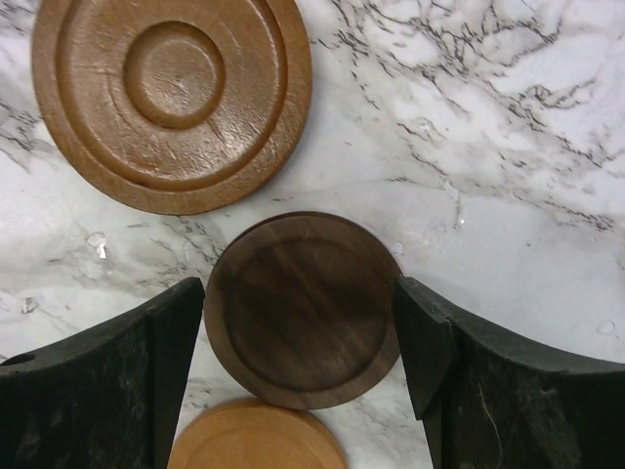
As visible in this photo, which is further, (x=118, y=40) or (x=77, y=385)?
(x=118, y=40)

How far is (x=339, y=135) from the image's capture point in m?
0.161

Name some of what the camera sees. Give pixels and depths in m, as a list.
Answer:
- light orange coaster [256, 440]: 0.178 m
- dark brown coaster [299, 293]: 0.166 m
- larger brown coaster [172, 96]: 0.155 m

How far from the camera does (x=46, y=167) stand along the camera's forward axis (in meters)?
0.165

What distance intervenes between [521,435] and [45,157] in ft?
0.636

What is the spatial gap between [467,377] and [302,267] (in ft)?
0.305

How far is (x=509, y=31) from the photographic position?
6.02 inches

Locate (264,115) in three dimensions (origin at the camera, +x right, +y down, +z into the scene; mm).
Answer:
(-20, -48, 153)

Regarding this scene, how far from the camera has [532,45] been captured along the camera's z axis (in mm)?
154

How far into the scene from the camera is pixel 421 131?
160mm

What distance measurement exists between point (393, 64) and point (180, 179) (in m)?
0.099

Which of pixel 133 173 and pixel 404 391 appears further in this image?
pixel 404 391

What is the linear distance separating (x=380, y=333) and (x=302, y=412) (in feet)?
0.175

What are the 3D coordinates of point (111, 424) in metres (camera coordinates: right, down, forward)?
(-0.043, 0.040, 0.080)

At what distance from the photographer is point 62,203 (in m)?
0.168

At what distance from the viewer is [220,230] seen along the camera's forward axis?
0.168 metres

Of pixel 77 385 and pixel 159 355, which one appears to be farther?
pixel 159 355

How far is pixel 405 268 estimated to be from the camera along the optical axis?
16.9cm
